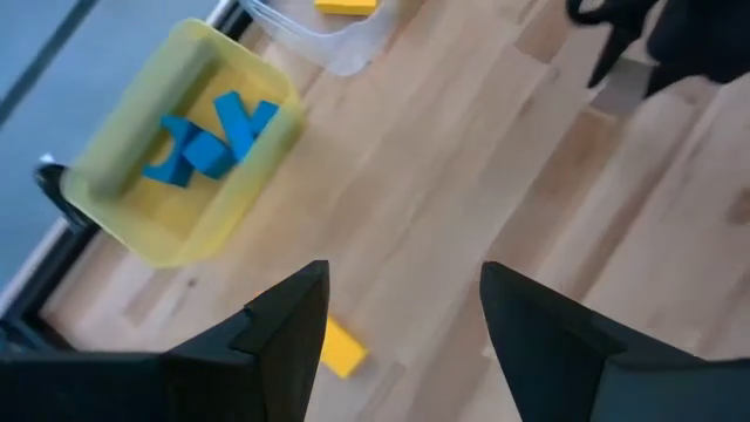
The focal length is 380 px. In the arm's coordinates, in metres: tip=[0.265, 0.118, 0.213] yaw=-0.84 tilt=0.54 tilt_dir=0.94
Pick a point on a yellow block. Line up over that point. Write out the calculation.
Yellow block: pixel (341, 349)
Spot straight below the gripper: (422, 281)
Gap right in the picture ~ -0.068 m
Gap up in the picture ~ -0.056 m
Picture right, in the arm's axes = (cos(yaw), sin(yaw)) = (cos(-0.84), sin(-0.84)) = (0.667, -0.745)
Picture up, in the arm's axes = (-sin(yaw), cos(yaw)) = (0.745, 0.667)
Move = gap right * picture right + gap up * picture up = -0.068 * (0.667, -0.745) + (-0.056) * (0.745, 0.667) = (-0.087, 0.013) m
New position = tip + move = (0.265, 0.118) + (-0.087, 0.013) = (0.178, 0.131) m
Distance to move = sqrt((-0.087)**2 + 0.013**2) = 0.088 m
Lined up before the move (within 0.02 m)? 0.088 >= 0.02, so no
